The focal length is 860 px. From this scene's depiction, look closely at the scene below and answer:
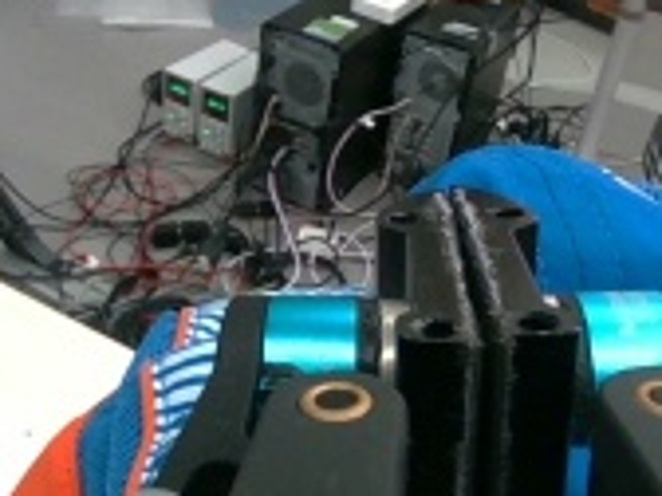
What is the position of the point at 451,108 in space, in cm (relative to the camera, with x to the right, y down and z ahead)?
(23.1, -26.9, 163.7)

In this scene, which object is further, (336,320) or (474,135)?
(474,135)

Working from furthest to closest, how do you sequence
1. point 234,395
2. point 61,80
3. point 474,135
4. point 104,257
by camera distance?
point 61,80, point 474,135, point 104,257, point 234,395

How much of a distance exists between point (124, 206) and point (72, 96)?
428 mm

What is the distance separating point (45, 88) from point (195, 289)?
2.510 feet

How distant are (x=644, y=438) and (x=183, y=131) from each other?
1777mm

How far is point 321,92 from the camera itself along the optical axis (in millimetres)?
1518

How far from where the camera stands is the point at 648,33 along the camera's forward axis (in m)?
1.585

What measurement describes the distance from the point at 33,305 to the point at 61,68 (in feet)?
5.404

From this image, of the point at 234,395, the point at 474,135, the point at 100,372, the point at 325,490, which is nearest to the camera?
the point at 325,490

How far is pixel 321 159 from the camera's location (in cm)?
159.7

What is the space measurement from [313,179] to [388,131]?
19.6 cm

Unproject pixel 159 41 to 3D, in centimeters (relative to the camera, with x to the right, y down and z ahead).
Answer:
(-43.3, -52.6, 217.8)

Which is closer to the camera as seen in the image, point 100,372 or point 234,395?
point 234,395

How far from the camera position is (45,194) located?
5.339 ft

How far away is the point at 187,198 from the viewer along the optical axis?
5.426ft

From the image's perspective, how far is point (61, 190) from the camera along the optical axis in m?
1.647

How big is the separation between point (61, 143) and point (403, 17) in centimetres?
74.5

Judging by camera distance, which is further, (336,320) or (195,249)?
(195,249)

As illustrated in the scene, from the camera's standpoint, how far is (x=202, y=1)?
2.361 meters

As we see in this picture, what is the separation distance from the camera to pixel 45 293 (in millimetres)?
1418

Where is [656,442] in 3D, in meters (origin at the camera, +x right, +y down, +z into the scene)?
(0.025, 0.015, 0.064)

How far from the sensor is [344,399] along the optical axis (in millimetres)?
73
